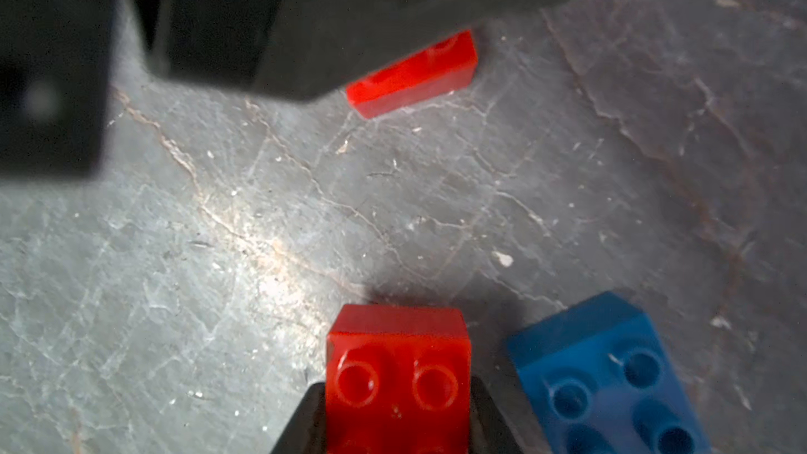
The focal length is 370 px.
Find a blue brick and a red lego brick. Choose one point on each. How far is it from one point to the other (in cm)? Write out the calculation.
Blue brick: pixel (604, 391), depth ≈ 8.5 cm
Red lego brick: pixel (401, 338), depth ≈ 8.4 cm
Difference in the image plane ≈ 4.8 cm
Depth difference = 8.5 − 8.4 = 0.1 cm
Straight-line distance = √(difference in the image plane² + depth difference²) = √(4.8² + 0.1²) = 4.8 cm
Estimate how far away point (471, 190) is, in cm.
10.5
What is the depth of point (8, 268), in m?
0.122
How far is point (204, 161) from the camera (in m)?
0.114
